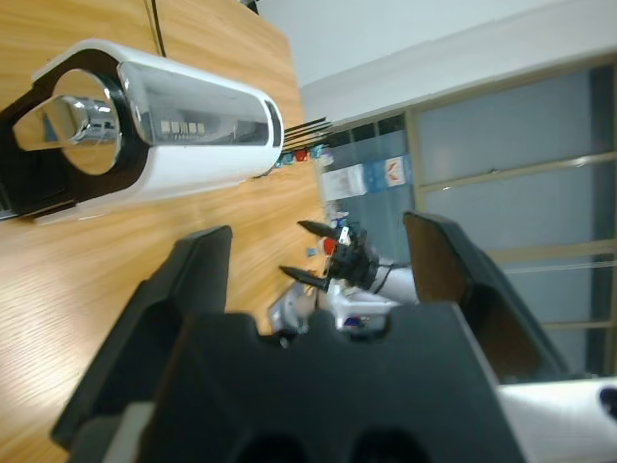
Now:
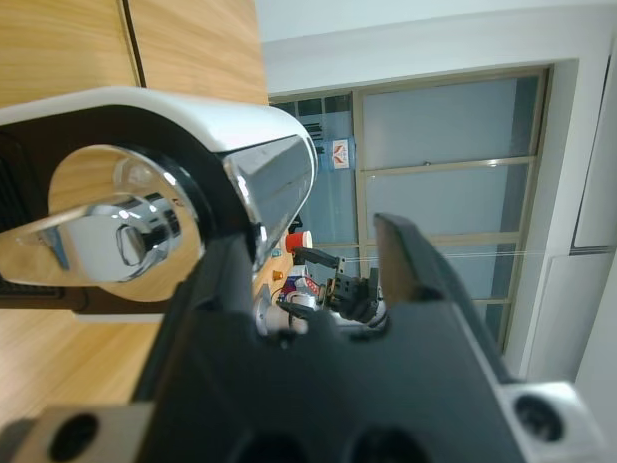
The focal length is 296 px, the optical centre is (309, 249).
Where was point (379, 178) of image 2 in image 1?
[440, 191]
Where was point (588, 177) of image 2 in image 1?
out of view
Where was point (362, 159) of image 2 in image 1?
[420, 174]
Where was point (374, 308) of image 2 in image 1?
[373, 274]
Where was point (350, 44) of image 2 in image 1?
[398, 66]
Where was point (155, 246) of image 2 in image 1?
[89, 125]
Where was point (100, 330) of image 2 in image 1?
[130, 272]
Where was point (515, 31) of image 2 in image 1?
[574, 23]
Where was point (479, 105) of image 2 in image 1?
[548, 104]
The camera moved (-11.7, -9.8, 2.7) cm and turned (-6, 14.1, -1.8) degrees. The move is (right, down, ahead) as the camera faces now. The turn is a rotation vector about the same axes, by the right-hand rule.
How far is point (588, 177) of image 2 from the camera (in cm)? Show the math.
Same point in image 1: out of view, so can't triangulate
Depth by eye: about 180.5 cm
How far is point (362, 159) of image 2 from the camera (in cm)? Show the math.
Same point in image 1: (420, 174)
Lens distortion: small
With the camera's turn undone = (420, 174) rotated by (6, -14.1, 1.8) degrees = (347, 148)
Disparity in x = 347 - 362 = -15 px
Pixels from centre = 347 - 309 = 38 px
Depth = (focal length * move right - pixels from centre * move ahead) / disparity = (296 * (-11.7) - 38 * 2.7) / (-15) = (-3463.2 - 102.6) / (-15) = -3565.8 / (-15) = 237.7 cm
